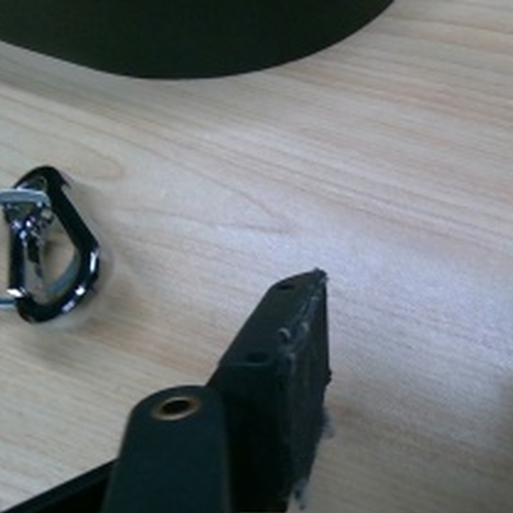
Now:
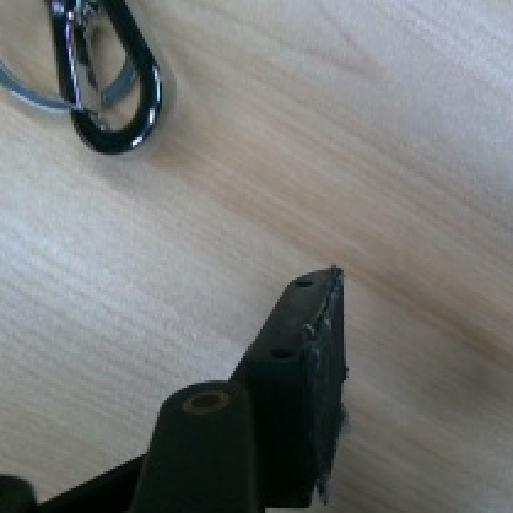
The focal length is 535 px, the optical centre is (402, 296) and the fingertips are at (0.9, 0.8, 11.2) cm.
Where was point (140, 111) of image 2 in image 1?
[76, 278]
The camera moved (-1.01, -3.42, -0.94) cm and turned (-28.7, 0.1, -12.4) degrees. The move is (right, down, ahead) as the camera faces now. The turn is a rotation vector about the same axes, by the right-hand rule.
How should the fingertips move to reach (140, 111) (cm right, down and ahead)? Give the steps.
Match in image 1: (76, 278)
Lens distortion: small
With the camera's turn undone = (76, 278) rotated by (28.7, -0.1, 12.4) degrees = (55, -111)
Disparity in y = -111 - 111 = -222 px
Pixels from centre = -111 - 296 = -407 px
Depth = (focal length * move down - pixels from centre * move ahead) / disparity = (535 * (-3.42) - (-407) * (-0.94)) / (-222) = (-1829.7 - 382.58) / (-222) = -2212.28 / (-222) = 10.0 cm
Right of the camera = (x - centre x) * depth / focal length = (140 - 402) * 10.0 / 535 = -4.9 cm
Down from the camera = (y - centre y) * depth / focal length = (111 - 296) * 10.0 / 535 = -3.5 cm
Offset = (right, down, depth) - fingertips = (-4.9, -3.5, 10.0) - (0.9, 0.8, 11.2) = (-5.8, -4.3, -1.2) cm
Between the fingers? no
